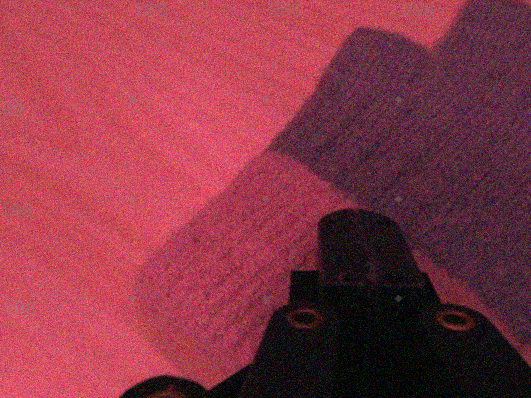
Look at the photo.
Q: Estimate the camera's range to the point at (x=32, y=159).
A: 15.3 cm
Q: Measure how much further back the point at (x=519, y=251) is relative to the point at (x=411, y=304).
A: 3.1 cm
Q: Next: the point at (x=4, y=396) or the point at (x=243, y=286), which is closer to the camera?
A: the point at (x=243, y=286)
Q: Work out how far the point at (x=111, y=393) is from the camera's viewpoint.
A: 11.6 cm
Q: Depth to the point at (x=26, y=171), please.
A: 15.1 cm
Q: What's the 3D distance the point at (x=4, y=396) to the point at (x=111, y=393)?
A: 2.7 cm
